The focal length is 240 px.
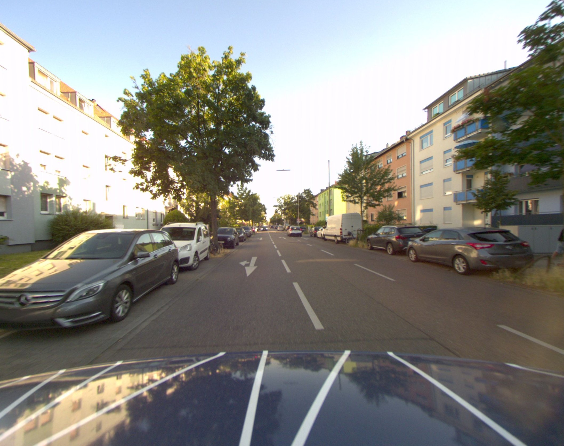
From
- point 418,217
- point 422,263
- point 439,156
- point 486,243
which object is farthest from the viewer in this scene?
point 418,217

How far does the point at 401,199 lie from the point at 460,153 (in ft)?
91.7

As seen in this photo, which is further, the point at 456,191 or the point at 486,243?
the point at 456,191

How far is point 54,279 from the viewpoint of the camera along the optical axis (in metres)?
3.52

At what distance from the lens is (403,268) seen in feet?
31.1

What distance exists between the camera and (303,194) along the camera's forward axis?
2193 inches

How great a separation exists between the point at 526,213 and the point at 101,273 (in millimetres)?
27913

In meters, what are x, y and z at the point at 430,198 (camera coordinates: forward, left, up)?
(28.21, -16.31, 2.71)

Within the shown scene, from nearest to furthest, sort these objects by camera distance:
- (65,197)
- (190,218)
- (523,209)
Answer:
(65,197) < (523,209) < (190,218)

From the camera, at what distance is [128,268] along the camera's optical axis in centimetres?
451

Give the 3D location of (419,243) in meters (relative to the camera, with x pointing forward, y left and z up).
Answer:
(10.31, -5.55, -0.85)

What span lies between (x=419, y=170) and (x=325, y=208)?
4630 centimetres

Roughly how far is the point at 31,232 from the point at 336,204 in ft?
197

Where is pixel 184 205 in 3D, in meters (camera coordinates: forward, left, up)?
(34.37, 14.29, 2.57)

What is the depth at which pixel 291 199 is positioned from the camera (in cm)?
6809

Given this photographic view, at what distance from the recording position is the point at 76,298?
3.26 meters

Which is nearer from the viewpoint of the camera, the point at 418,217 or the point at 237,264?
the point at 237,264

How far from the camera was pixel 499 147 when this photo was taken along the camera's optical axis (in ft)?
23.4

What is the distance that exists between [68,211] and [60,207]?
51cm

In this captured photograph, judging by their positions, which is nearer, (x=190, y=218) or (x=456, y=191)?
(x=456, y=191)

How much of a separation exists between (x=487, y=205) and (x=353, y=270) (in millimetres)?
12752

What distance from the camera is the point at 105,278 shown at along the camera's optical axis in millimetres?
3768

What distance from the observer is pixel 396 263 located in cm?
1051
